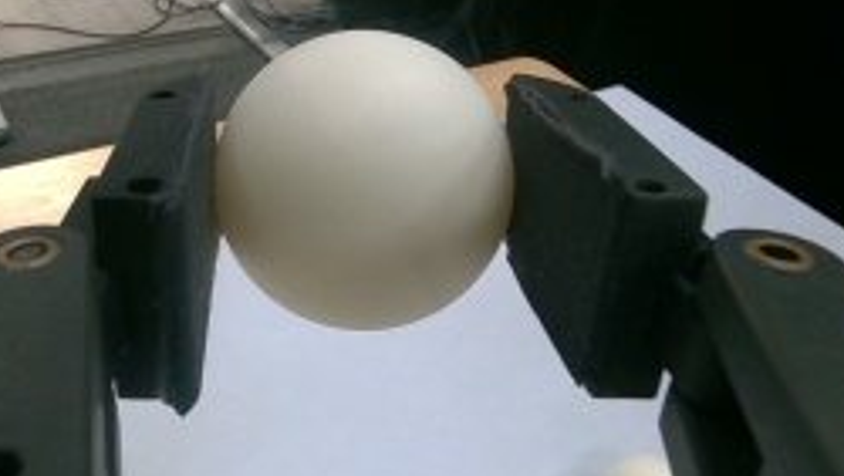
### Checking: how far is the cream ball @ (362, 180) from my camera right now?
10.1 centimeters or so.

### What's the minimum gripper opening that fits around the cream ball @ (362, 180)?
Probably around 4.4 centimeters.

